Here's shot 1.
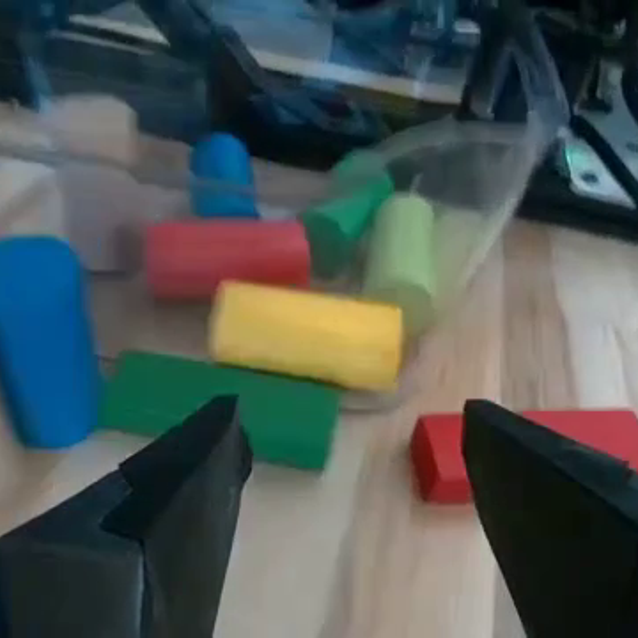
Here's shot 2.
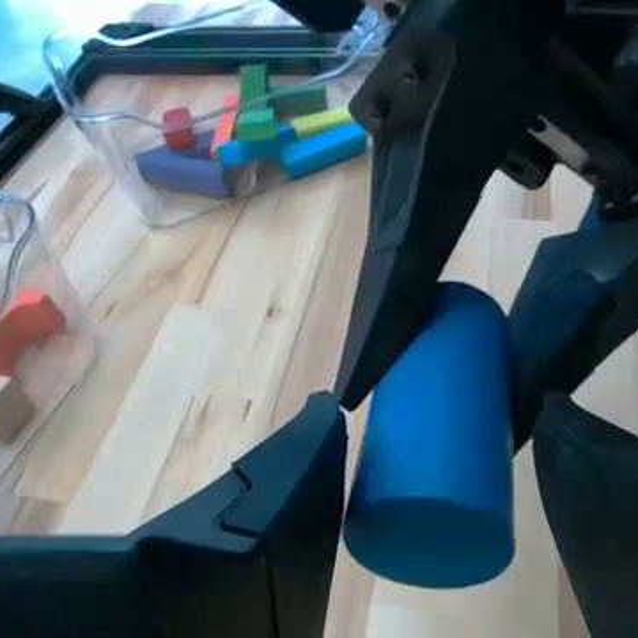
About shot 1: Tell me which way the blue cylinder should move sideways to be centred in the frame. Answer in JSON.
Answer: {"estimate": "right"}
